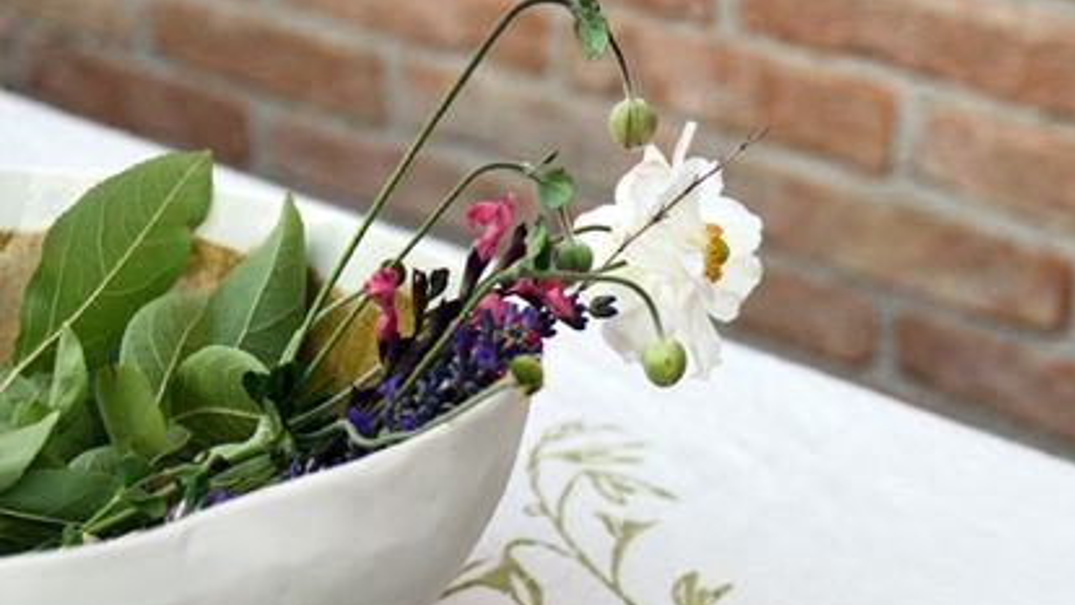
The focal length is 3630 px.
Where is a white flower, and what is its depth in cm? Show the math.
Position in the image: (676, 253)
Opposite edges: (684, 131), (699, 372)
Apparent span = √((699 − 684)² + (372 − 131)²) = 241 px
True span ≈ 7.7 cm
Distance from the camera = focal length × true span ÷ apparent span = 3630 × 7.7 ÷ 241 = 116.0 cm
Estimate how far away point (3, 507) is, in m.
1.11
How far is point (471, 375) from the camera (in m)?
1.15
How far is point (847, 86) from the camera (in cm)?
211.1
